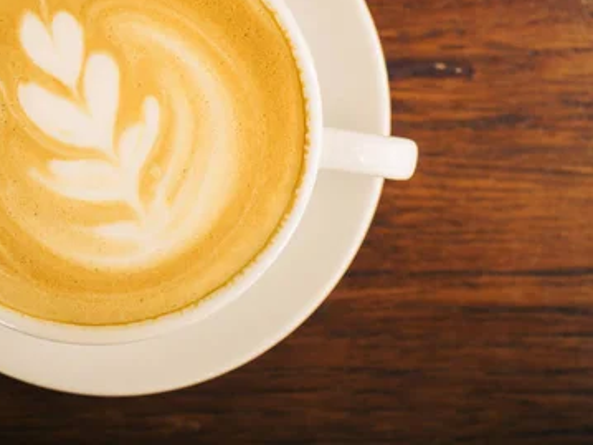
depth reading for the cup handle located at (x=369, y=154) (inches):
11.6
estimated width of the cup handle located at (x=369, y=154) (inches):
0.4
